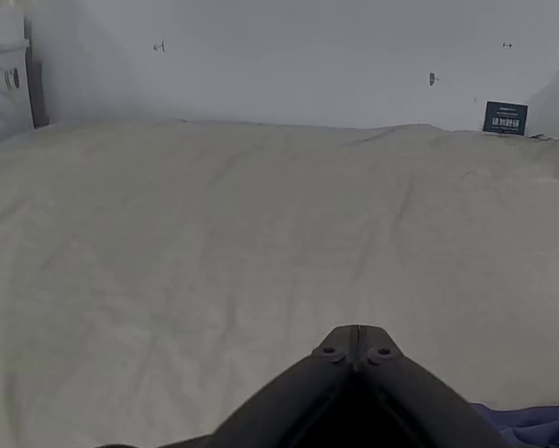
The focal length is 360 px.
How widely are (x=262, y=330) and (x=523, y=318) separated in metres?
0.32

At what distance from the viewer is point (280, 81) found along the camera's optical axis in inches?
45.31

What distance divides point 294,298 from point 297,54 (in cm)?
93.4

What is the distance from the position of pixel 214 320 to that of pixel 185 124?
89.1cm

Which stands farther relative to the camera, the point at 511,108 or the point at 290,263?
the point at 511,108

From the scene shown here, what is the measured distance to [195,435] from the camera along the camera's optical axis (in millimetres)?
279

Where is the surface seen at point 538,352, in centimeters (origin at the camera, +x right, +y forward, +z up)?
(28.3, 31.5, -16.1)

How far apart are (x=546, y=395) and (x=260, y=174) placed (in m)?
0.64

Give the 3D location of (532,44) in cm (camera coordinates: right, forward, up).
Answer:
(87.8, 91.1, 62.7)

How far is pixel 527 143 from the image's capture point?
0.94 m

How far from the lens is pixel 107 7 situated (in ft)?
3.62

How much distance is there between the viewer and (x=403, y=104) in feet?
3.67

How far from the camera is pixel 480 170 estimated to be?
0.74 meters

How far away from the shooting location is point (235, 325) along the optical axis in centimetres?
39.4

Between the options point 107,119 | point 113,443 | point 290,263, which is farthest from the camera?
point 107,119

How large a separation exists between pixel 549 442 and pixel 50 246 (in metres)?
0.68

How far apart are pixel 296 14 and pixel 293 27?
0.159 feet

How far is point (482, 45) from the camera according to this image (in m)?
0.96

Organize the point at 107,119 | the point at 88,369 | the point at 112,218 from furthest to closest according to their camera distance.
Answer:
the point at 107,119
the point at 112,218
the point at 88,369

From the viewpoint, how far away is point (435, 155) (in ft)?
2.75

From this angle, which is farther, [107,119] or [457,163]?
[107,119]

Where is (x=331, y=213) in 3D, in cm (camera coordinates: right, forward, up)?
(8.8, 60.1, 1.8)

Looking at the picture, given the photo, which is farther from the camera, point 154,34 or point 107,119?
point 107,119
